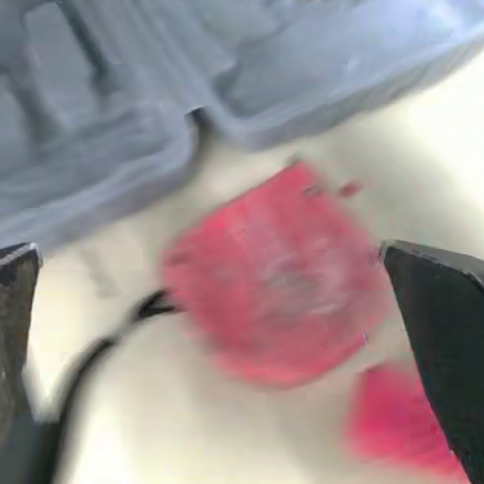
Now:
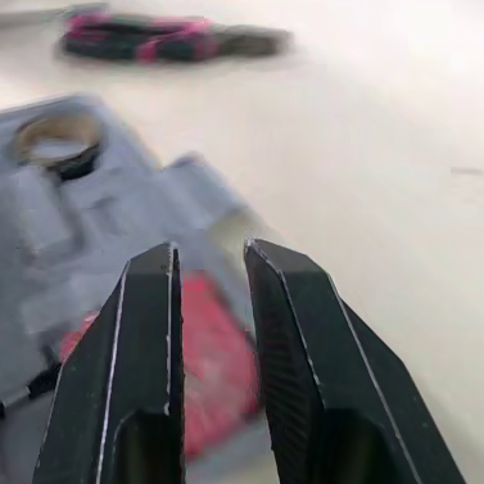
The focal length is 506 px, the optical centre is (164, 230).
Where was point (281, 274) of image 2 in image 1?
on the gripper
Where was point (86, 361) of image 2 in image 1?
on the gripper
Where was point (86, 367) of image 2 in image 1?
on the gripper
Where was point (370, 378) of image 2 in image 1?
on the gripper
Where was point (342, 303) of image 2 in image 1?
on the gripper
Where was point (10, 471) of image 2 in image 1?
[272, 75]
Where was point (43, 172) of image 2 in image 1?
out of view
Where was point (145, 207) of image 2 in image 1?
out of view
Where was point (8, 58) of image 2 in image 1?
out of view
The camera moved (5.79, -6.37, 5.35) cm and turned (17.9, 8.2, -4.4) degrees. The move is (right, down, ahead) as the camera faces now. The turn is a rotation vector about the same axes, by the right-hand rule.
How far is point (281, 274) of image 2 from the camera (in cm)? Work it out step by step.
In image 1: it moves with the camera, so can't triangulate
Estimated depth ≈ 7.6 cm
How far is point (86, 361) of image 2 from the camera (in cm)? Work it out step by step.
In image 1: it moves with the camera, so can't triangulate
Estimated depth ≈ 6.5 cm
